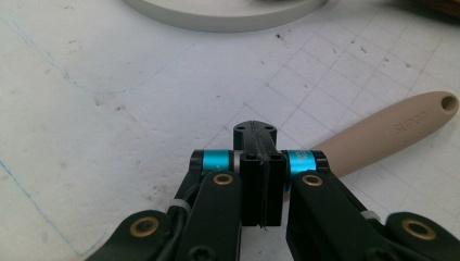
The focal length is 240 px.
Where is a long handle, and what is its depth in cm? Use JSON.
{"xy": [405, 122], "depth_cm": 12.0}
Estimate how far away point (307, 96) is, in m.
0.143
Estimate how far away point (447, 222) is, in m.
0.115
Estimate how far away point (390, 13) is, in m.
0.177
